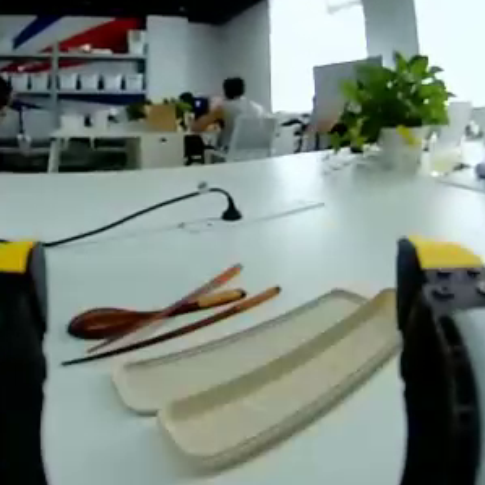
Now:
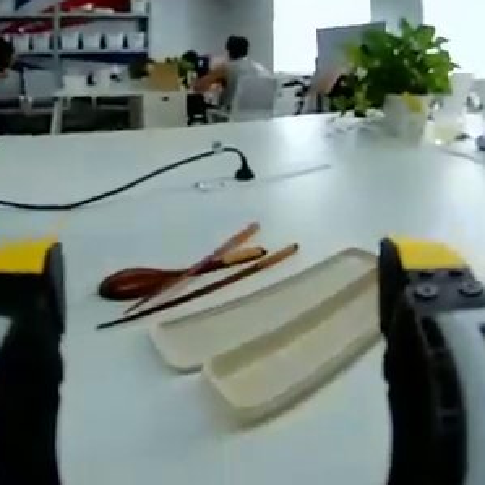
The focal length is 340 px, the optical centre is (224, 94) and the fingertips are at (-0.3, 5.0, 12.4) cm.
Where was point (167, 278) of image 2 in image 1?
[138, 319]
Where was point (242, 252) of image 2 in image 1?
[219, 294]
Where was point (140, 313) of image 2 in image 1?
[106, 353]
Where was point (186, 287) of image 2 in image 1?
[157, 329]
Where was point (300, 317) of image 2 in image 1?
[275, 362]
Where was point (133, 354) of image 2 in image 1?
[93, 393]
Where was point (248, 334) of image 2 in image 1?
[216, 380]
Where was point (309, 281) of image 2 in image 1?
[288, 324]
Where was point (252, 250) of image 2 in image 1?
[230, 293]
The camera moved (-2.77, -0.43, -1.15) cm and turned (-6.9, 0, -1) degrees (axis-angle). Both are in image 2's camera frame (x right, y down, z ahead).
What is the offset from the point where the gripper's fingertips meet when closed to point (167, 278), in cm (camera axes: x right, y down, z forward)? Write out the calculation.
Match in image 1: (138, 319)
Lens distortion: too large to triangulate
Depth by eye ~ 28.7 cm
Right of the camera ~ -5.4 cm
Down from the camera ~ 17.5 cm
Offset = (right, down, depth) - fingertips = (-5.4, 17.5, 28.7) - (-0.3, 5.0, 12.4) = (-5.1, 12.5, 16.3) cm
Between the fingers? no
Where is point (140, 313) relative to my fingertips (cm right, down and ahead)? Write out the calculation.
Match in image 1: (106, 353)
Lens distortion: too large to triangulate
Depth by eye ~ 23.8 cm
Right of the camera ~ -7.1 cm
Down from the camera ~ 18.6 cm
Offset = (right, down, depth) - fingertips = (-7.1, 18.6, 23.8) - (-0.3, 5.0, 12.4) = (-6.8, 13.6, 11.4) cm
Between the fingers? no
